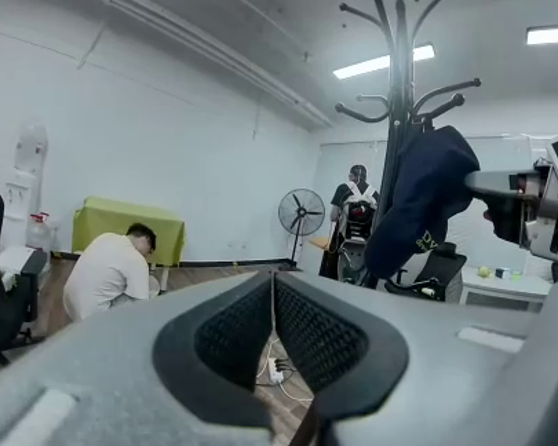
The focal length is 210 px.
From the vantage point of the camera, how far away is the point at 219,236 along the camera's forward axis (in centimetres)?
304.8

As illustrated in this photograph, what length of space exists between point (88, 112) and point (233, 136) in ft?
6.293

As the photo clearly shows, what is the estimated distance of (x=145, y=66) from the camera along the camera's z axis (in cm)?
176.3

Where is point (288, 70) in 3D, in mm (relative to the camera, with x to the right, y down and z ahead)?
(181, -2501, 2838)

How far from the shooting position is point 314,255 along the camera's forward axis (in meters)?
3.592

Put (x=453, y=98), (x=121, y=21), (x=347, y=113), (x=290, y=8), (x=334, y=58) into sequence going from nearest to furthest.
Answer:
(x=453, y=98) < (x=347, y=113) < (x=121, y=21) < (x=290, y=8) < (x=334, y=58)

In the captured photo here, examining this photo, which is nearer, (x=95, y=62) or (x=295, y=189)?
(x=95, y=62)

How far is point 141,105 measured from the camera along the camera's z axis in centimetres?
189.4

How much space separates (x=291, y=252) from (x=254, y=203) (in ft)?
4.055

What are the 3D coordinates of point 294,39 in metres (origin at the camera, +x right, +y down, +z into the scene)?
(0.200, -2.126, 1.820)

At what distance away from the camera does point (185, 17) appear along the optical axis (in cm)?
162.9

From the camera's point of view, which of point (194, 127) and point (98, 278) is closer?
point (98, 278)

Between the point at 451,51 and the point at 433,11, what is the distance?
2.526 ft

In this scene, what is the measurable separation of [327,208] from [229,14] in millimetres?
3453

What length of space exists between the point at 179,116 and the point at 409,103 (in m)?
2.679

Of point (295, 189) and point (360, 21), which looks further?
point (295, 189)

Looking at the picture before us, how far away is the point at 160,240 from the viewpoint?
1.915 metres

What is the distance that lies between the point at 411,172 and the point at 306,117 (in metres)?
3.980

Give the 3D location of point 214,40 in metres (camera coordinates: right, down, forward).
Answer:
(-0.756, -2.057, 1.725)

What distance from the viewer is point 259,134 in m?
3.113

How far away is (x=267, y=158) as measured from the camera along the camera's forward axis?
10.921 ft

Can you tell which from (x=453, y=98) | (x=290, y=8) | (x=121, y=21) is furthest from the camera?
(x=290, y=8)

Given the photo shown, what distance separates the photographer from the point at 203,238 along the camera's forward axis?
9.425 ft
